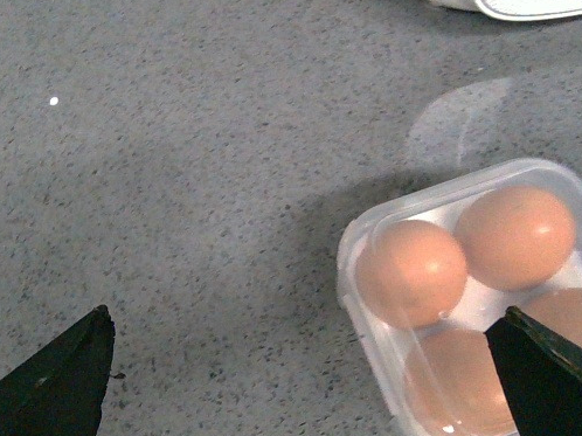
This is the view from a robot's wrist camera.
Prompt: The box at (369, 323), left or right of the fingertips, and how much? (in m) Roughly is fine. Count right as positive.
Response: +0.03

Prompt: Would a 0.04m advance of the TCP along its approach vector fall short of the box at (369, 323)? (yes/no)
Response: yes

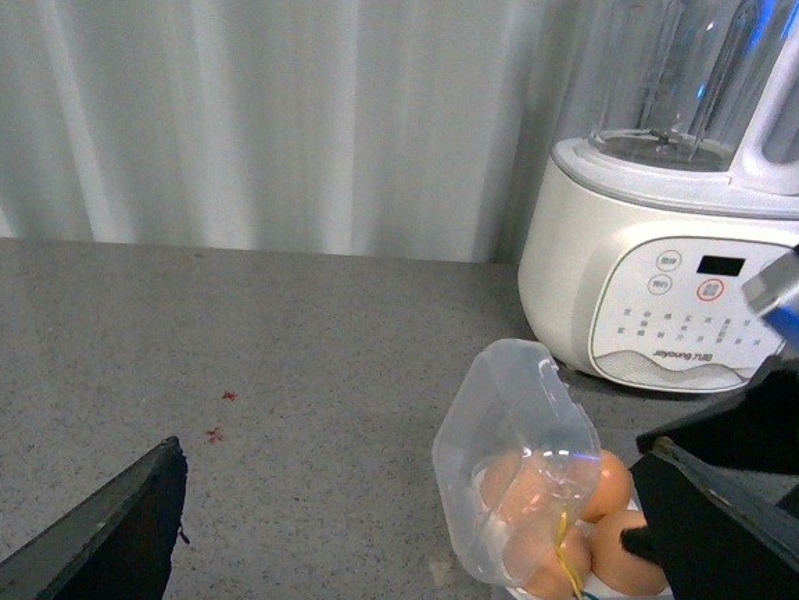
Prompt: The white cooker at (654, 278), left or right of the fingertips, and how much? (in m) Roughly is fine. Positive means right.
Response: +0.21

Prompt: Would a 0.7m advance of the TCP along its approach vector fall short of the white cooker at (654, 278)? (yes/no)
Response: no

